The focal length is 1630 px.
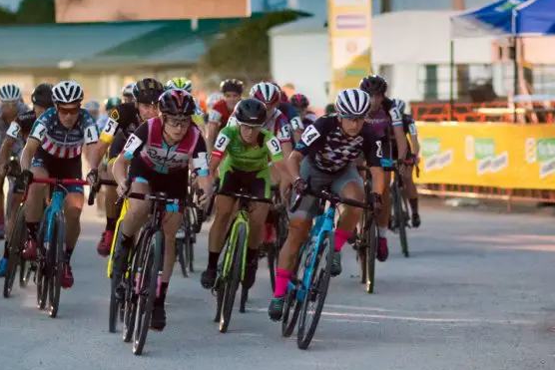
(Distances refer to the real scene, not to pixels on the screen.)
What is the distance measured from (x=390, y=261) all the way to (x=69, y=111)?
202 inches

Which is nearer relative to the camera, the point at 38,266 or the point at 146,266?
the point at 146,266

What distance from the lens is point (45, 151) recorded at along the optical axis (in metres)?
13.5

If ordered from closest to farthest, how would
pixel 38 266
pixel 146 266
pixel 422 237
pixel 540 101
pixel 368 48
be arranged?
pixel 146 266 → pixel 38 266 → pixel 422 237 → pixel 368 48 → pixel 540 101

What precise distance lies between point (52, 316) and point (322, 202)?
2366mm

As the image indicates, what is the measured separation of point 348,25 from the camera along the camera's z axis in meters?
27.7

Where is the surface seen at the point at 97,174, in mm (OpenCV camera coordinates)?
(-1362, -83, 12349)

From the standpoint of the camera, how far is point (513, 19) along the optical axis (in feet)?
82.1

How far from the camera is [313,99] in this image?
1748 inches

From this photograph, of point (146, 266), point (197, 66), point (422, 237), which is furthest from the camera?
point (197, 66)

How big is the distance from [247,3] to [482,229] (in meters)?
8.49

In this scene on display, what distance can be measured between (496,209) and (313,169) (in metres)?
12.4

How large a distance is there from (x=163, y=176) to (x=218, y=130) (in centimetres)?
447

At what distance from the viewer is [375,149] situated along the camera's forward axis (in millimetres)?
12077

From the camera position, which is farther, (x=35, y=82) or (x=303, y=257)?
(x=35, y=82)

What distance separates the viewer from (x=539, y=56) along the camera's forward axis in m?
32.5

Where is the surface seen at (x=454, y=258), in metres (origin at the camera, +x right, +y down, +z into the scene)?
(1.89, 0.79, 17.41)

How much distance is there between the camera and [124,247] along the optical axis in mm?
11647

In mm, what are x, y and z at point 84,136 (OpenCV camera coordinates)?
(-1579, -400, 13344)

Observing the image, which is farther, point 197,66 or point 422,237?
point 197,66

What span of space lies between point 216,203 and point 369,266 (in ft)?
6.89

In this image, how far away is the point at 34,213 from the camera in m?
13.4

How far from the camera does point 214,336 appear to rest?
1169 centimetres
